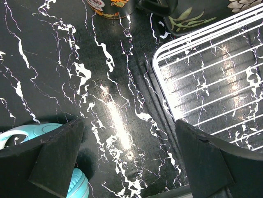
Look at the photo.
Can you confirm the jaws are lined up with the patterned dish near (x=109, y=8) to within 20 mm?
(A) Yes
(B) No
(B)
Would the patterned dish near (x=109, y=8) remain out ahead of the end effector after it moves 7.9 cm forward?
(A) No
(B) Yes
(B)
